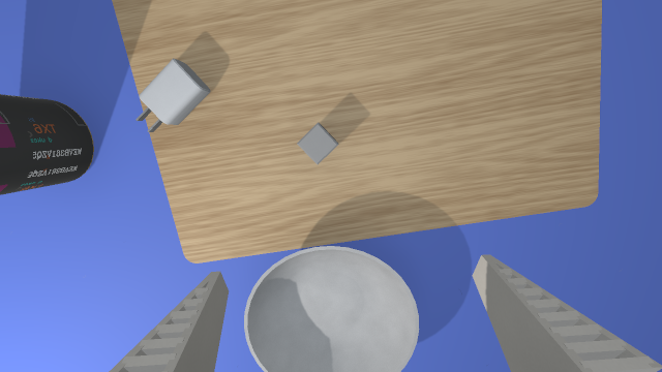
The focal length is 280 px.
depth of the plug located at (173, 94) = 22 centimeters
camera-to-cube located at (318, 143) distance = 22 centimeters
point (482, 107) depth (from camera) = 24 centimeters
